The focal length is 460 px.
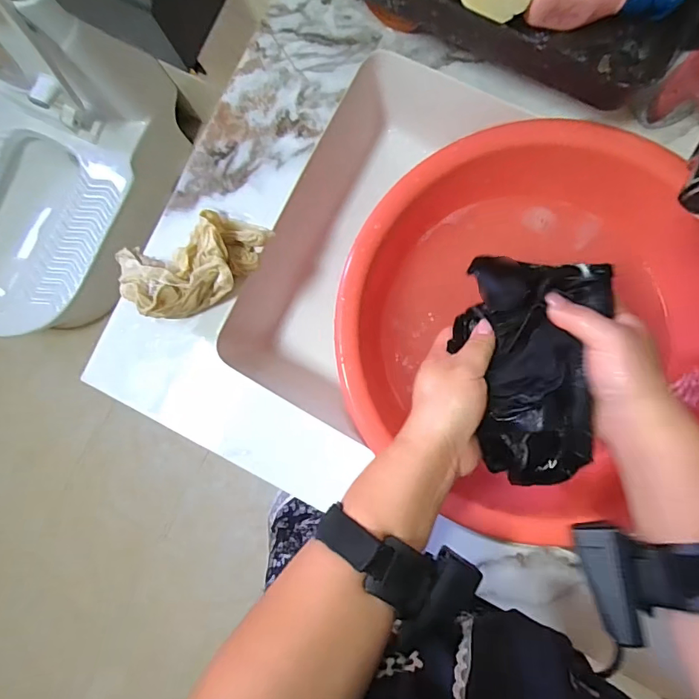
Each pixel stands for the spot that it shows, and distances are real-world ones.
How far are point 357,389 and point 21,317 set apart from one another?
2.816 ft

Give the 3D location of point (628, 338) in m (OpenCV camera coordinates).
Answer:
(0.187, -0.007, 0.310)

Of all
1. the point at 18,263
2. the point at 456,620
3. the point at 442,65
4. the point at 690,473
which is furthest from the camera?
the point at 18,263

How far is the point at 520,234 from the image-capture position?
0.474 meters

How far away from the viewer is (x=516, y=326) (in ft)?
1.134

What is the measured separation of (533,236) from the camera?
0.474m

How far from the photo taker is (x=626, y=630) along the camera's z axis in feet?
0.946

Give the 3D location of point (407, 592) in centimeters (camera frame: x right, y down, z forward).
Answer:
(3.7, 15.6, 29.6)

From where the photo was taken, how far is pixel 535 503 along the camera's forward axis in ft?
1.391

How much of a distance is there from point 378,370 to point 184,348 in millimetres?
187

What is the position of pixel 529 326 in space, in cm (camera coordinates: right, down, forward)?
(13.2, -1.7, 33.9)

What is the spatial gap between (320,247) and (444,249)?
132 mm

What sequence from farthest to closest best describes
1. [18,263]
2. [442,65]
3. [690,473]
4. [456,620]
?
[18,263] > [442,65] > [456,620] > [690,473]

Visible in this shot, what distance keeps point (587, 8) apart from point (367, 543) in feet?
1.255

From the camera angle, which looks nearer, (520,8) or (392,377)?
(520,8)

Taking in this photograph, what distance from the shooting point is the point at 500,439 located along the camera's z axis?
355mm

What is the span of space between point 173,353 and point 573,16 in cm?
40.8

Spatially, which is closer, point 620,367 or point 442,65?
point 620,367

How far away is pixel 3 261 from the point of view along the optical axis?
1000 mm

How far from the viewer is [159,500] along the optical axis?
5.474 feet

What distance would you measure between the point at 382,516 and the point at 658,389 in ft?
0.637

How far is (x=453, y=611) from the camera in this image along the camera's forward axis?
0.310m

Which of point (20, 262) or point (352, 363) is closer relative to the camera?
point (352, 363)
